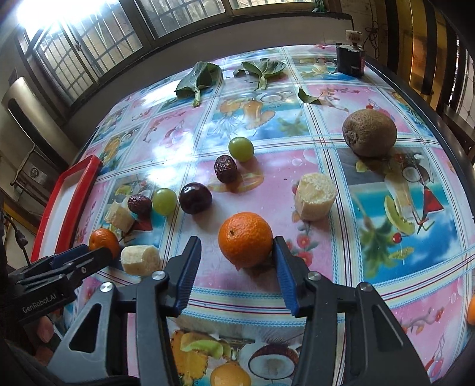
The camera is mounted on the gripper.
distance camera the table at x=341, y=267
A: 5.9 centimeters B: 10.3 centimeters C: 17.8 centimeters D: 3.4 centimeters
B: 10.3 centimeters
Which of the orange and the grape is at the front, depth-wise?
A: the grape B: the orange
B: the orange
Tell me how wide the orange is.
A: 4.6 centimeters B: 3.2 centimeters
B: 3.2 centimeters
